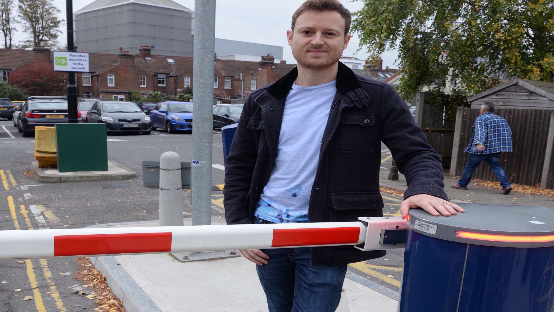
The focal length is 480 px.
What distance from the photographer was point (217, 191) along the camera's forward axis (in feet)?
30.5

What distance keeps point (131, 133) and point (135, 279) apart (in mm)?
17664

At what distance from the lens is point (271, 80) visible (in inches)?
2266

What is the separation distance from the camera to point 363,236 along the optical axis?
1.71m

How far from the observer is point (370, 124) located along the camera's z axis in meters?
1.92

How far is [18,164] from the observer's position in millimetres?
11633

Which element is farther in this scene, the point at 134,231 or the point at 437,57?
the point at 437,57

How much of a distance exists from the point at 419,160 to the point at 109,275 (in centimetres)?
340

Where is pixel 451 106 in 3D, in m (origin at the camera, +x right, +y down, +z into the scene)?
(4.62, -1.32, 12.62)

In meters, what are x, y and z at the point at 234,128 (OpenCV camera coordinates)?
(-0.48, -0.32, 5.40)

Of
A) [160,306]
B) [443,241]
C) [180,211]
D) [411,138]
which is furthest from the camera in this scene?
[180,211]

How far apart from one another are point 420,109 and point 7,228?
970cm

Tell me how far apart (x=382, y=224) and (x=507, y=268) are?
0.45 m

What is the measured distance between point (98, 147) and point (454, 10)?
28.7ft

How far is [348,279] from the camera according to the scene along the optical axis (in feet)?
14.8

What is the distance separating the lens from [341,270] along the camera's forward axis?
6.54ft

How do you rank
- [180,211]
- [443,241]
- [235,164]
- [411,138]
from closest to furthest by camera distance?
1. [443,241]
2. [411,138]
3. [235,164]
4. [180,211]

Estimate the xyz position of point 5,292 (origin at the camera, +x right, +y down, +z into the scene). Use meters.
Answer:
(-2.38, 1.20, 4.18)

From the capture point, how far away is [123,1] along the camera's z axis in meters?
79.5

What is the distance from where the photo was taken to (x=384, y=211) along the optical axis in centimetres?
763

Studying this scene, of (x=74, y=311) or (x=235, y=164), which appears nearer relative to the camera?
(x=235, y=164)

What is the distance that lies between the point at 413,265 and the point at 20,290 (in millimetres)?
3939

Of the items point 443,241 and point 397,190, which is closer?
point 443,241
